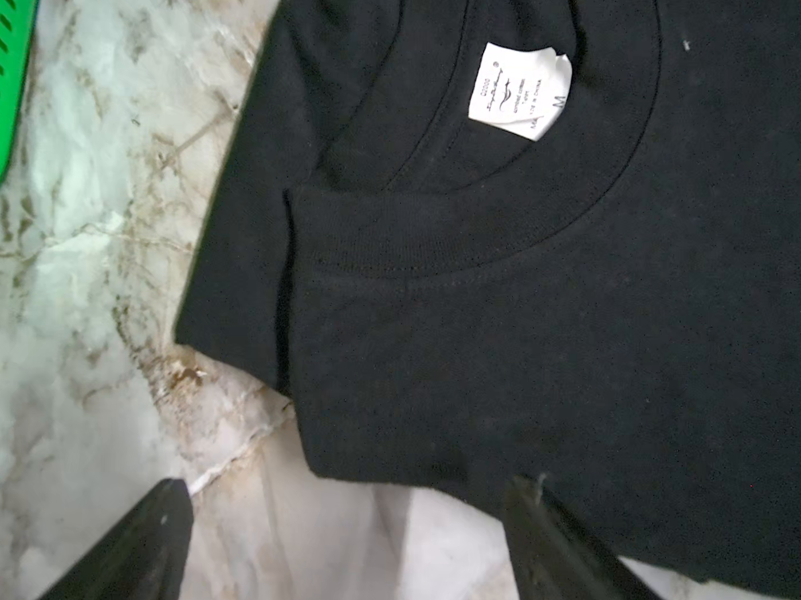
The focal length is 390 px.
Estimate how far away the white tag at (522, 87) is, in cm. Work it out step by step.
Physical size ≈ 3.4 cm
Opposite edges: (477, 75), (565, 100)
Apparent size = √((565 - 477)² + (100 - 75)²) = 91 px
Depth = focal length · physical size / apparent size = 390 · 3.4 / 91 = 14.6 cm
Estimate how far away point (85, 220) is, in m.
0.142
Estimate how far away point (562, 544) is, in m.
0.072
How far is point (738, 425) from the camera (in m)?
0.124
